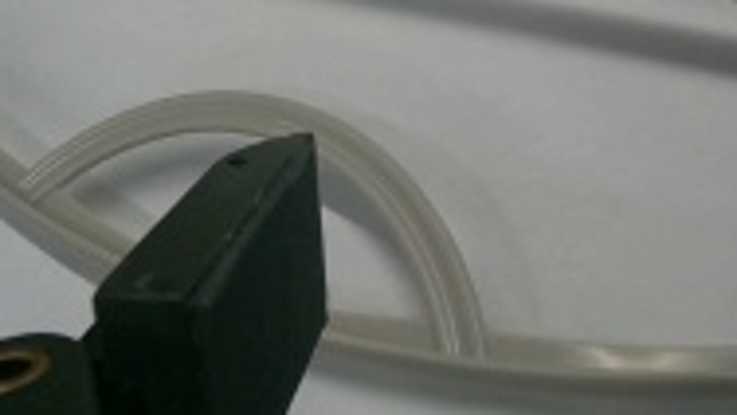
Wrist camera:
Depth of the spot at (546, 115) from the viewer?
1) 31.0 cm
2) 18.8 cm
Answer: 2
Pick the farther one: the spot at (1, 170) or the spot at (546, 373).
1) the spot at (546, 373)
2) the spot at (1, 170)
Answer: 2
Depth of the spot at (162, 17) from the viewer?
1) 48.2 cm
2) 6.3 cm
3) 24.4 cm
4) 12.4 cm
Answer: 3
How far is the spot at (546, 373) away from the spot at (546, 115)?
1) 12.6 cm
2) 5.9 cm
3) 27.2 cm
4) 2.7 cm
Answer: 2
Depth ordering question: the spot at (123, 25) in front of the spot at (21, 385) relative to the camera?
1) Yes
2) No
Answer: 2
